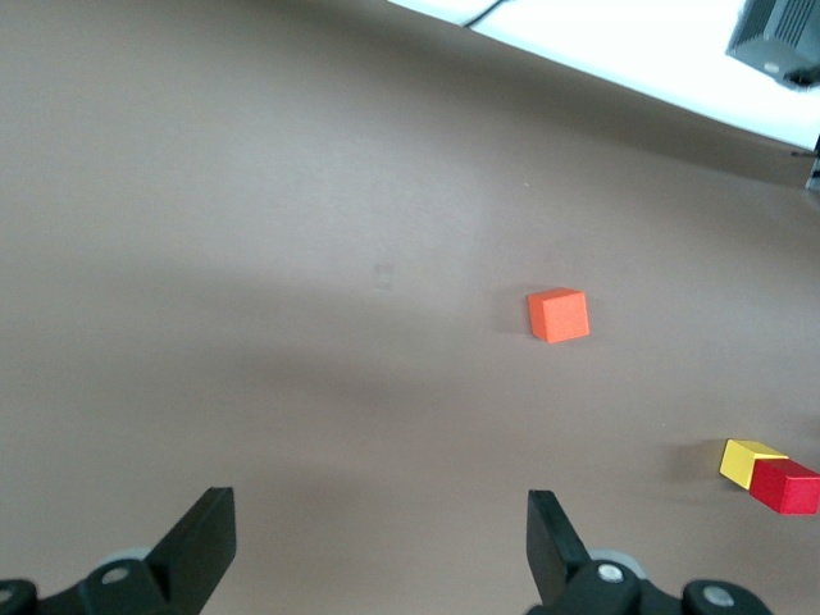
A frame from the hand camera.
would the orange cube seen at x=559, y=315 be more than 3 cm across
yes
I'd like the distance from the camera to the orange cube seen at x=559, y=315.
Looks like 55.2 cm.
